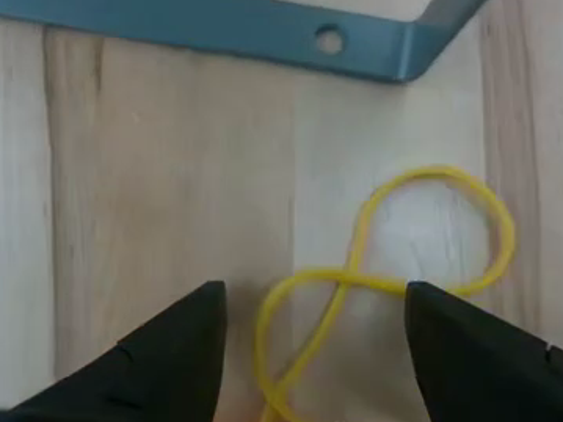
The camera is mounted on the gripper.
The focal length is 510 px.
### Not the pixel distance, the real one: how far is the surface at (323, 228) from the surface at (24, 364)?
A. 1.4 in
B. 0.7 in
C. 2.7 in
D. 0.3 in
C

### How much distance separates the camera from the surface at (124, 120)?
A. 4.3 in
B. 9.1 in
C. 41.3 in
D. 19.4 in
A

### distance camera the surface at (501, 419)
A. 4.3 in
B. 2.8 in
B

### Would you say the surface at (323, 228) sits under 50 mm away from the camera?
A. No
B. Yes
A

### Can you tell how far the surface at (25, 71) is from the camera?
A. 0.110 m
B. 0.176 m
A

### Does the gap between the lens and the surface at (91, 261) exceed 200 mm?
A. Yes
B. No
B

